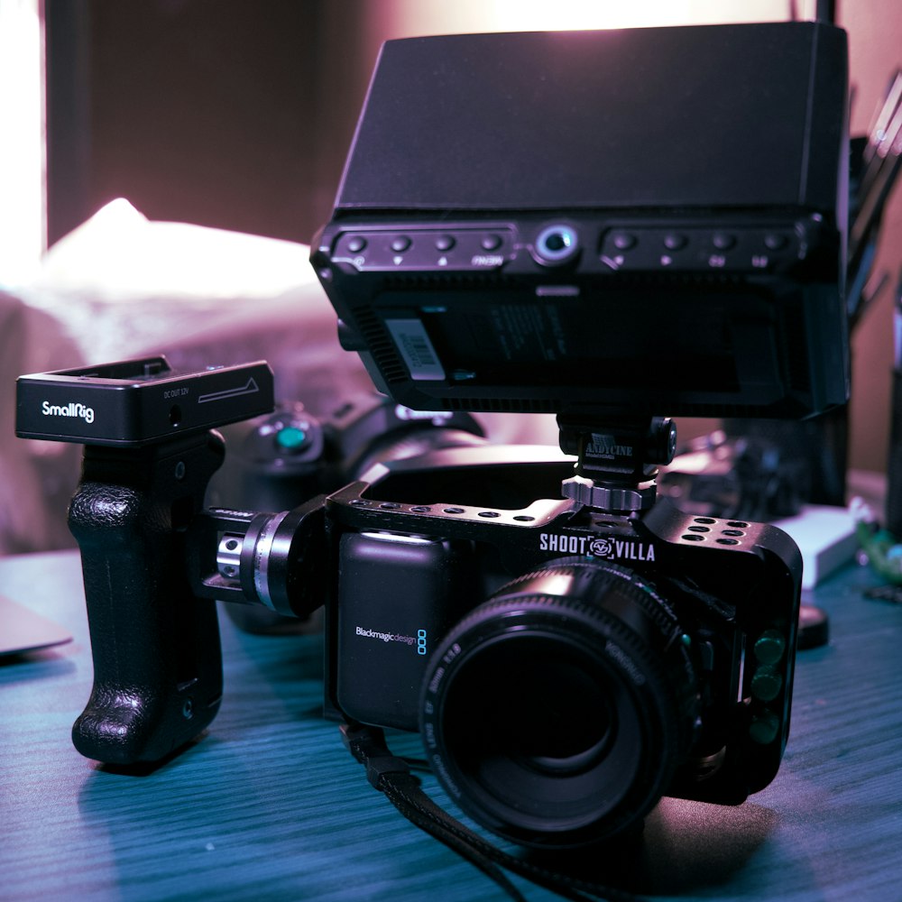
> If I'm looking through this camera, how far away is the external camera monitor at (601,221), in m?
Roughly 0.393 m
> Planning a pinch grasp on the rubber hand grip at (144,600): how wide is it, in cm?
Roughly 3.8 cm
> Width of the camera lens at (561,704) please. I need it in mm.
Roughly 68 mm
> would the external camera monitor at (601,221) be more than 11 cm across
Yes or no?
Yes
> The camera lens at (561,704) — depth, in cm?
Roughly 42.4 cm
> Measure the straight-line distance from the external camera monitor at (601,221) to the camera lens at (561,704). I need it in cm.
Roughly 13.0 cm
